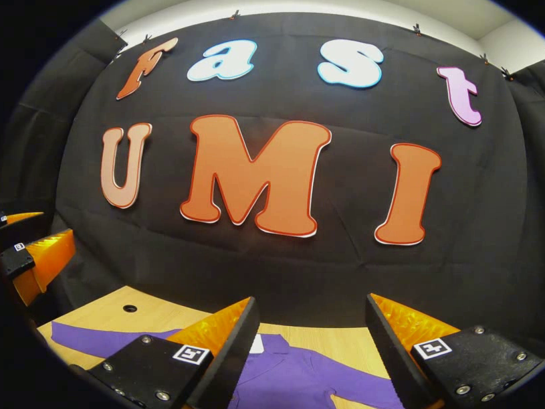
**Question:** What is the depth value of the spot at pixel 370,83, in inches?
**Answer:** About 17.5in from the camera.

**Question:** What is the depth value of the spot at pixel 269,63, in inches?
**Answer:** About 19.2in from the camera.

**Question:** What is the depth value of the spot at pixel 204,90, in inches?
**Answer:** About 21.0in from the camera.

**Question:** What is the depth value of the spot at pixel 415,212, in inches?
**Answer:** About 18.9in from the camera.

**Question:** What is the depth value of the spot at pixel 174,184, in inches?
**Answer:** About 22.7in from the camera.

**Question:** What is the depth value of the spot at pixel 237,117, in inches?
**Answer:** About 20.1in from the camera.

